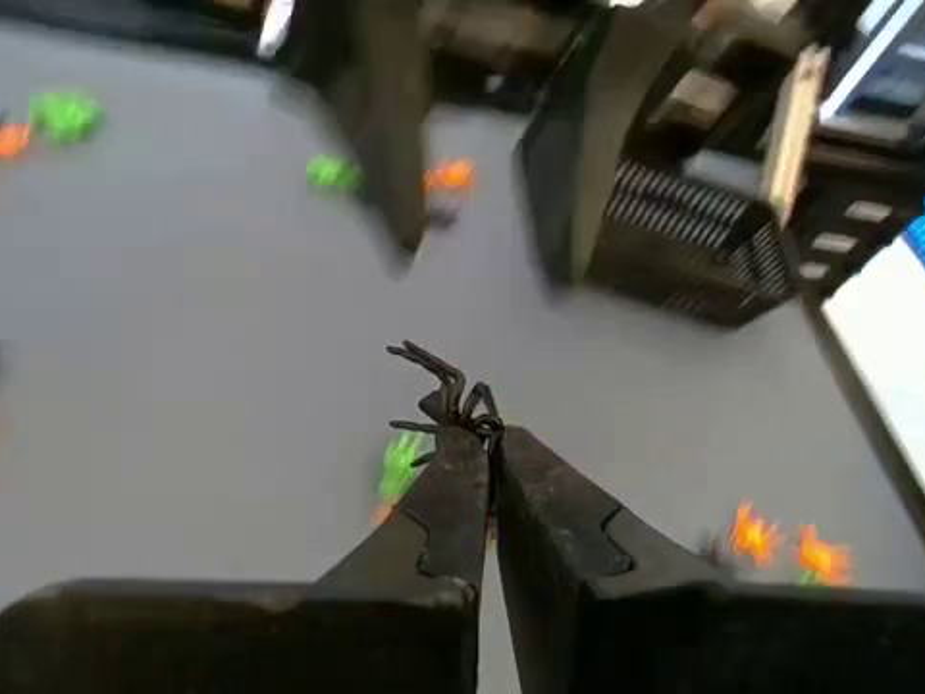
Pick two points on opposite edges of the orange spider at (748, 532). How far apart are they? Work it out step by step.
Real span ≈ 2.6 cm
Endpoints: (734, 524), (776, 547)
Span in pixels = √((776 − 734)² + (547 − 524)²) = 48 px
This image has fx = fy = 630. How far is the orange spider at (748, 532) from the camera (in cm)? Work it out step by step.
Depth = focal length × real span ÷ span in pixels = 630 × 2.6 ÷ 48 = 34.1 cm
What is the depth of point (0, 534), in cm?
26.6
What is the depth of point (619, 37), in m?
0.164
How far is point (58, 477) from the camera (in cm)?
28.6
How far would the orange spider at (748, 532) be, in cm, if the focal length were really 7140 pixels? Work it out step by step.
Depth = focal length × real span ÷ span in pixels = 7140 × 2.6 ÷ 48 = 386.8 cm
